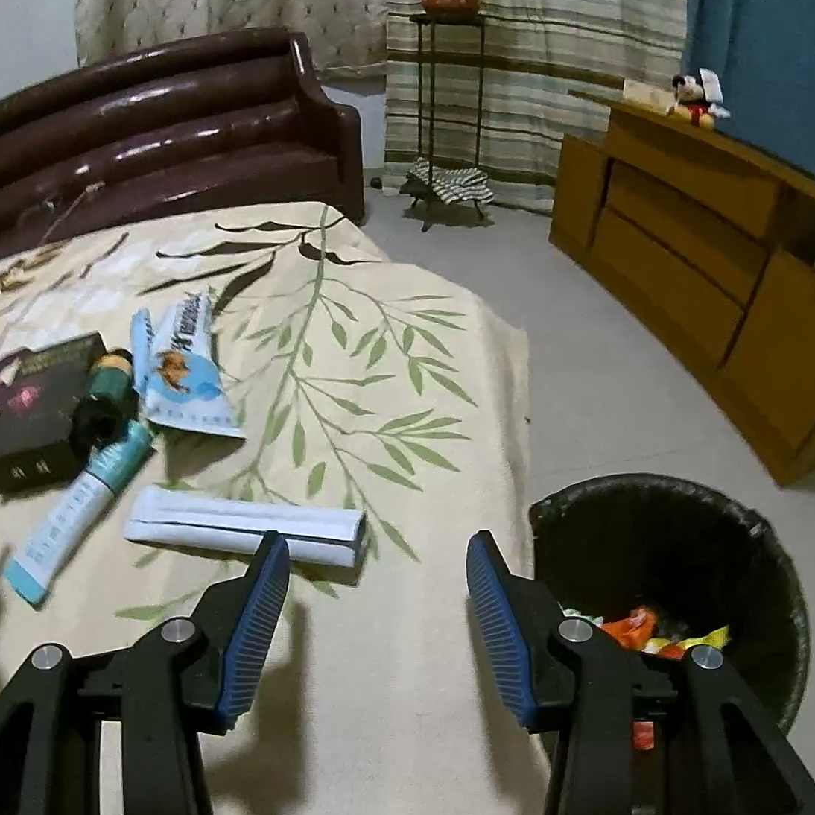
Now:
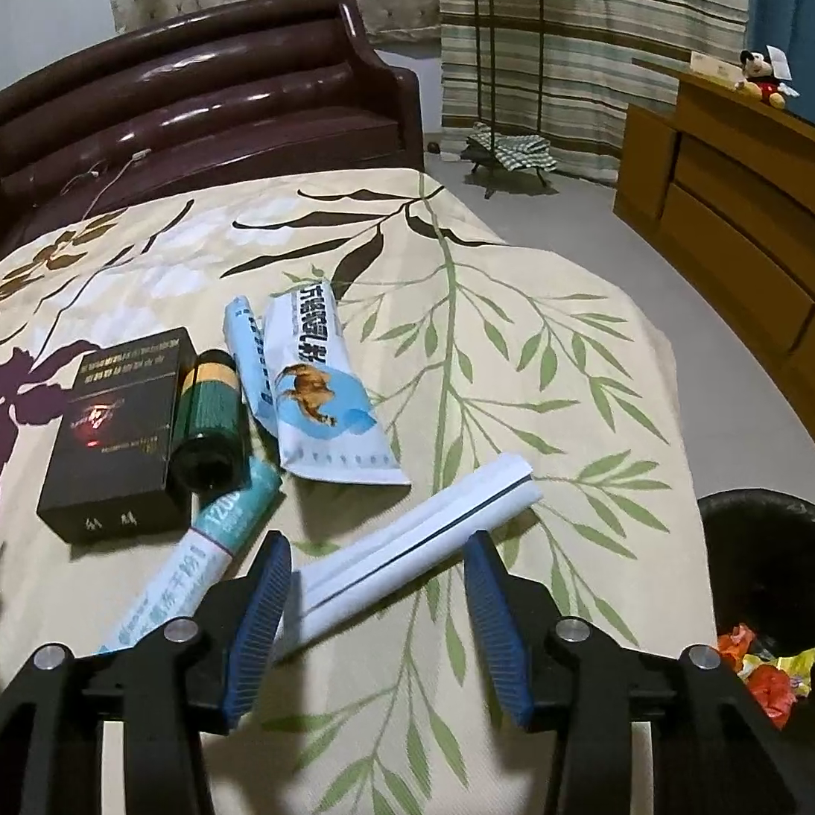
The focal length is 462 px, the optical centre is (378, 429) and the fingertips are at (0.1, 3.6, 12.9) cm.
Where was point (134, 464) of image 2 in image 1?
[48, 424]
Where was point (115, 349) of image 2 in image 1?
[45, 350]
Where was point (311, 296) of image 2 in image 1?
[190, 304]
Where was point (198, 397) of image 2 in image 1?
[97, 376]
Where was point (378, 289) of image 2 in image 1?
[254, 301]
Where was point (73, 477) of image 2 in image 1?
[5, 437]
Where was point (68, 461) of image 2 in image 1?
[3, 426]
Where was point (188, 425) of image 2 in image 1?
[86, 394]
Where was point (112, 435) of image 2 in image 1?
[36, 407]
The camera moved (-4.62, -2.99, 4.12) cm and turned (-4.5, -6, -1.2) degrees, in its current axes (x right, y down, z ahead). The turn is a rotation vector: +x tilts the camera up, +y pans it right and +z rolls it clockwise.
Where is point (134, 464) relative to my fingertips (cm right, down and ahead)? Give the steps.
Match in image 1: (48, 424)
Lens distortion: too large to triangulate
Depth by eye ~ 13.8 cm
Right of the camera ~ -8.1 cm
Down from the camera ~ 1.2 cm
Offset = (right, down, depth) - fingertips = (-8.1, 1.2, 13.8) - (0.1, 3.6, 12.9) = (-8.2, -2.4, 0.9) cm
Is that point where the fingertips would close? no
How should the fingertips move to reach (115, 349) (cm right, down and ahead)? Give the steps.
Match in image 1: (45, 350)
Lens distortion: too large to triangulate
Depth by eye ~ 18.2 cm
Right of the camera ~ -12.0 cm
Down from the camera ~ -3.7 cm
Offset = (right, down, depth) - fingertips = (-12.0, -3.7, 18.2) - (0.1, 3.6, 12.9) = (-12.1, -7.3, 5.3) cm
Is that point where the fingertips would close? no
